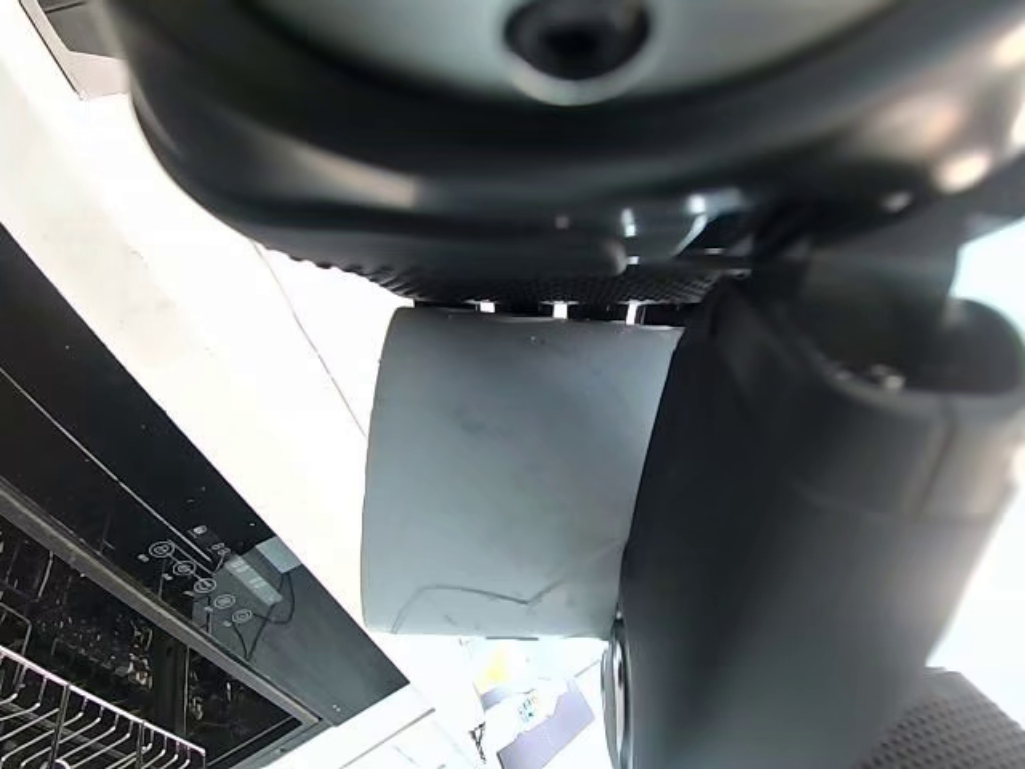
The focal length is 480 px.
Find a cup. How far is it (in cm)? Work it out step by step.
Position in the image: (498, 465)
Endpoints: (505, 639), (528, 319)
Span in pixels = sqrt((528 - 505)^2 + (639 - 319)^2) = 321 px
Actual span: about 5.2 cm
Distance from the camera = focal length * actual span / span in pixels = 480 * 5.2 / 321 = 7.8 cm
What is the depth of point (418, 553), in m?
0.073
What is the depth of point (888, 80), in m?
0.037
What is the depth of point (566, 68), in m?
0.040
